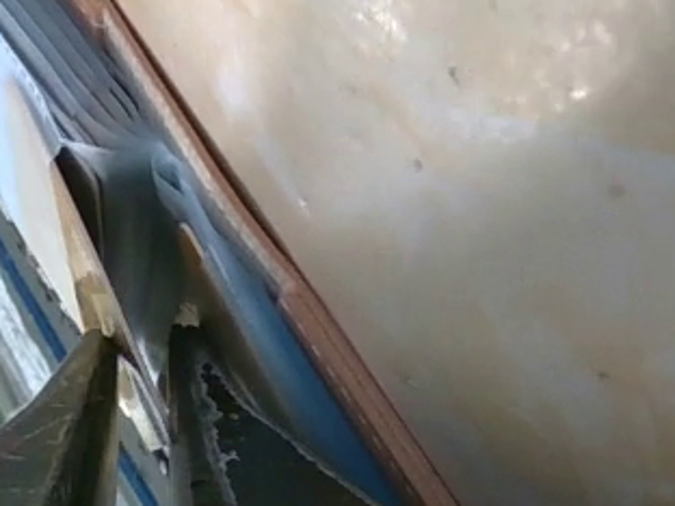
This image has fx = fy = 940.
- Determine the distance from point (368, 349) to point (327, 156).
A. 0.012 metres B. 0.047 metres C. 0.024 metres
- C.
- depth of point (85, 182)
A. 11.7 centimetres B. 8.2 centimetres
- A.
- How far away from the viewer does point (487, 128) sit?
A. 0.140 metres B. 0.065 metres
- B.
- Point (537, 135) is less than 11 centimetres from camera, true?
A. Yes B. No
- A.
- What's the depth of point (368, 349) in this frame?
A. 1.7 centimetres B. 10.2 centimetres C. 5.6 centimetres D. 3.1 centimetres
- B.
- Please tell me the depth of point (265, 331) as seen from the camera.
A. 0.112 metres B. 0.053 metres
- A.
